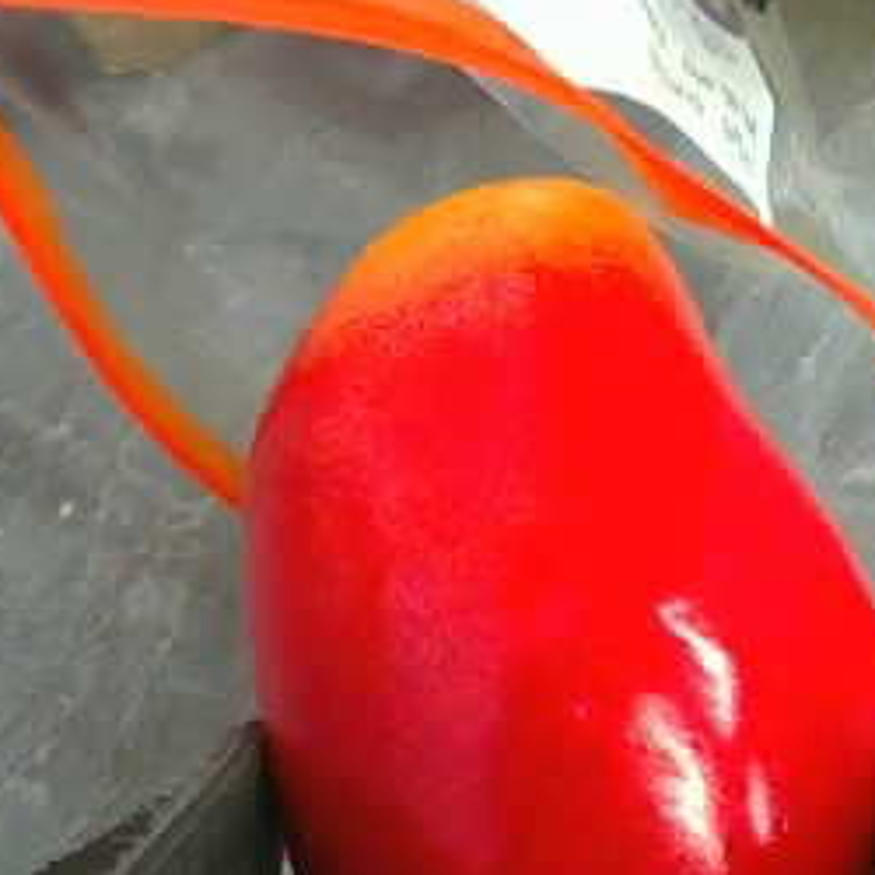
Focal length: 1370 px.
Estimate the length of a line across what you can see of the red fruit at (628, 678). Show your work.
Actual size ≈ 6.0 cm
Endpoints: (280, 795), (868, 599)
Size in the image = √((868 - 280)² + (795 - 599)²) = 620 px
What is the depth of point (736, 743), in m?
0.118
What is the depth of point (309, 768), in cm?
12.9
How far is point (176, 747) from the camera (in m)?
0.225
